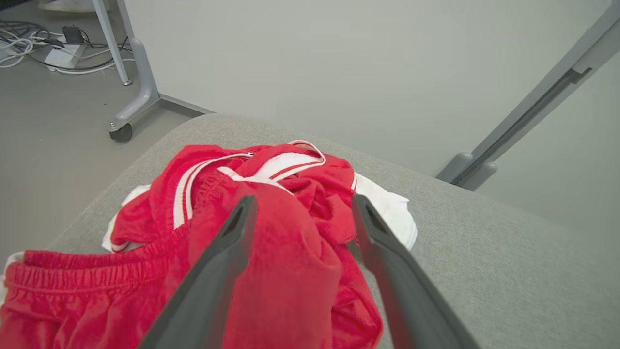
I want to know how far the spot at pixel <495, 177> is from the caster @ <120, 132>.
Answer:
1.071 metres
